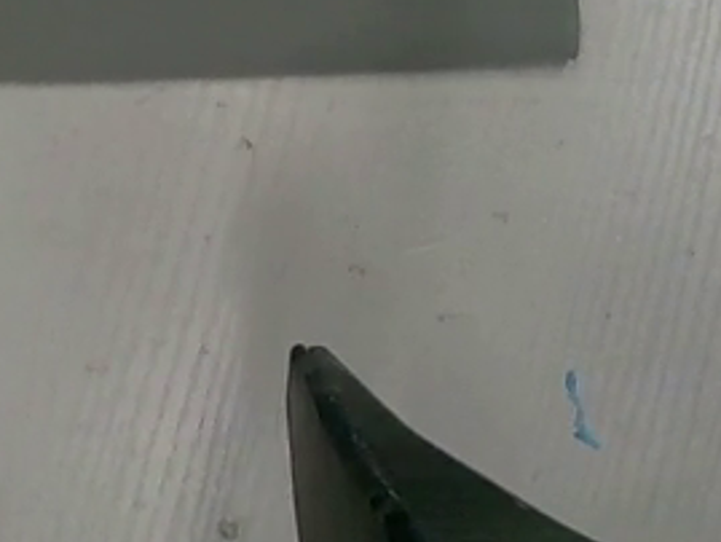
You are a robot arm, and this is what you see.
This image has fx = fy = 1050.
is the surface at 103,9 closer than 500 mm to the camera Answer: Yes
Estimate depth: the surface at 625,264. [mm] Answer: 224
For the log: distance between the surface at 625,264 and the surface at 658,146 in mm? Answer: 25
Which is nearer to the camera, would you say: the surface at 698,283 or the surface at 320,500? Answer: surface at 320,500
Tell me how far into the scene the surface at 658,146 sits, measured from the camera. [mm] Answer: 221
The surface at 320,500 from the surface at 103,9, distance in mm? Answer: 147
